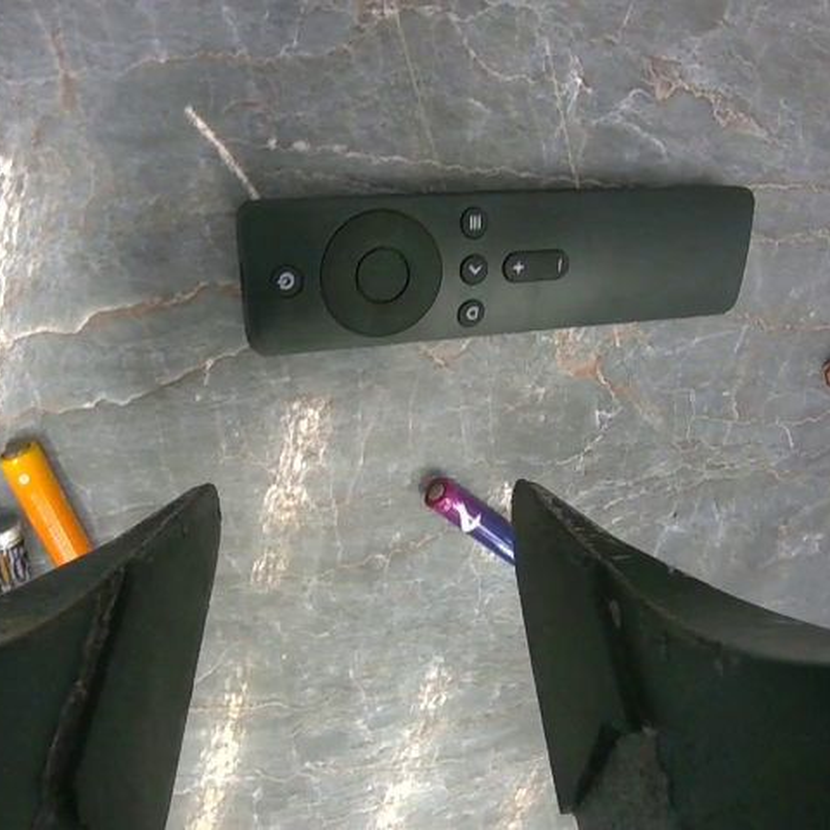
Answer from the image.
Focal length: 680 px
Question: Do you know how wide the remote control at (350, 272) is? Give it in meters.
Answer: 0.037 meters.

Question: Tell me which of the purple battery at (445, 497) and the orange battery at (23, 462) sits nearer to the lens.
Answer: The orange battery.

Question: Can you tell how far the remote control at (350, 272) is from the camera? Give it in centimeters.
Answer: 16.9 centimeters.

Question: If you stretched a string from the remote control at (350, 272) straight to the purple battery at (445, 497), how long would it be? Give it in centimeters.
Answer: 7.7 centimeters.

